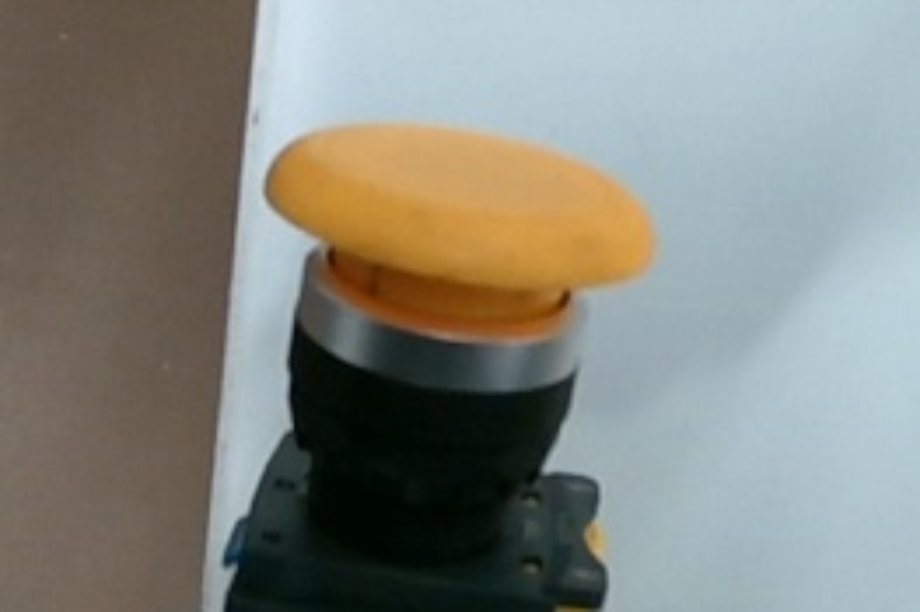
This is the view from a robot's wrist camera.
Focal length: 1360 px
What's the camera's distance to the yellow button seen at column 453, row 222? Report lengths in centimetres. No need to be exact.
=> 13 centimetres
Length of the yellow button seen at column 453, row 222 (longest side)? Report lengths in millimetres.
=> 39 millimetres
